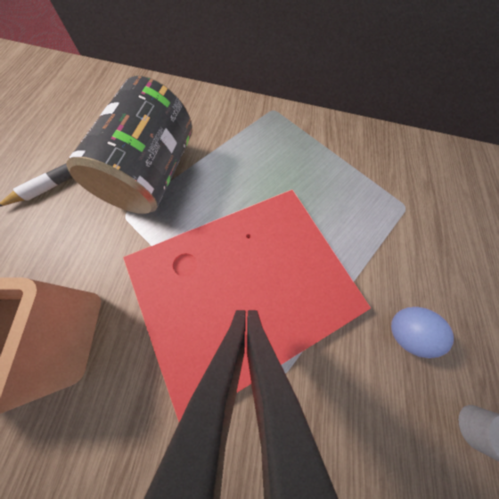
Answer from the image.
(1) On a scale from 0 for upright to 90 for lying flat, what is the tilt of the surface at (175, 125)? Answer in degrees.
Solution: 26
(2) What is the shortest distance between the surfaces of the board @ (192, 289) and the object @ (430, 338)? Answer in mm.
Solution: 21
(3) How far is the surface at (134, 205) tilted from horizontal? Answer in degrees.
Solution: 90
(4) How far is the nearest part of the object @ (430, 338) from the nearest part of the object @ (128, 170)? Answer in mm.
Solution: 249
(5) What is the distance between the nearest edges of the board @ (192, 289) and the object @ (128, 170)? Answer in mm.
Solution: 32
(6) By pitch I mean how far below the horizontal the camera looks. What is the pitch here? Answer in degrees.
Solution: 70
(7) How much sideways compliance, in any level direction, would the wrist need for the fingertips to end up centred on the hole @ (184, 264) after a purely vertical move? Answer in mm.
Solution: 77
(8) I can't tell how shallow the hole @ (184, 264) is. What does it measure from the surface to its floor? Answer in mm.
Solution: 5
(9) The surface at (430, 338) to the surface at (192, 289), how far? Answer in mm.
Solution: 204
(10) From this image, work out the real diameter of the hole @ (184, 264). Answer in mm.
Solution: 23
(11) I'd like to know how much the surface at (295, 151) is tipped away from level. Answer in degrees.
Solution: 0
